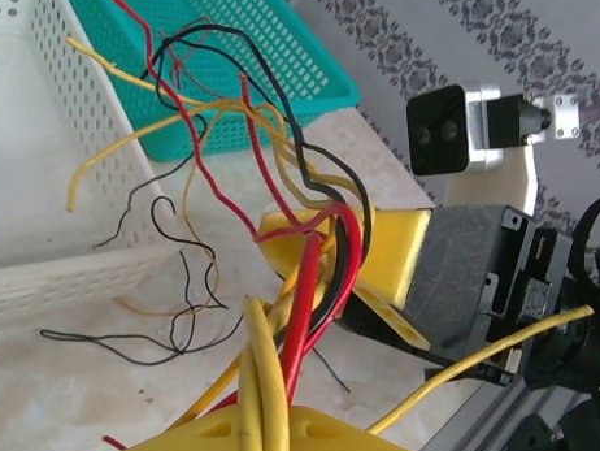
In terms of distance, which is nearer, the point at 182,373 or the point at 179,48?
the point at 182,373

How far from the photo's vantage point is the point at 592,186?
691 mm

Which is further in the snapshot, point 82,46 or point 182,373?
point 82,46

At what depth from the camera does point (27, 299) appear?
0.305 m

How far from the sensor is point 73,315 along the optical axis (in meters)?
0.357

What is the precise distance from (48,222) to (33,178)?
4.5 cm

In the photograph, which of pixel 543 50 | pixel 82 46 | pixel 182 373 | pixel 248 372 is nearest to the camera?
pixel 248 372

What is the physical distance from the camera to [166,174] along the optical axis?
1.609 ft

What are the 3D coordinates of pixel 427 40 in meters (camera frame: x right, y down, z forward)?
(0.191, -0.277, 0.793)

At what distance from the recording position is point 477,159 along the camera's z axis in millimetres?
237

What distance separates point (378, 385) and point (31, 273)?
1.069 feet

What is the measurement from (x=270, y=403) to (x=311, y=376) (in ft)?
1.272

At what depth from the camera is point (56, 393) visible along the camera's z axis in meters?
0.319

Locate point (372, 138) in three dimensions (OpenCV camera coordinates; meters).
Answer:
(0.106, -0.128, 0.773)

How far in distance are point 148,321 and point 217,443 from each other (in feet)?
1.094

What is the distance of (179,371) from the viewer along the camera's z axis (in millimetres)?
377

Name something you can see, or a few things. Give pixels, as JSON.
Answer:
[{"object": "cables", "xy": [305, 307]}]

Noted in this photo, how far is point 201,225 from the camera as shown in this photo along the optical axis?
18.90 inches
